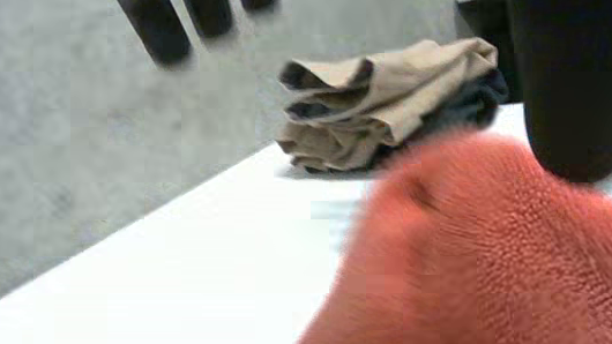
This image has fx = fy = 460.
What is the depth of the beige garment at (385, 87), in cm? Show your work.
Actual span ~ 9.7 cm
Edge pixels: (380, 54), (395, 146)
Apparent span = sqrt((395 - 380)**2 + (146 - 54)**2) = 93 px
Depth = focal length * actual span / apparent span = 460 * 9.7 / 93 = 48.0 cm
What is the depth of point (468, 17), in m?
1.713
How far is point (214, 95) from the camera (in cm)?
80.0
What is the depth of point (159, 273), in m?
0.454
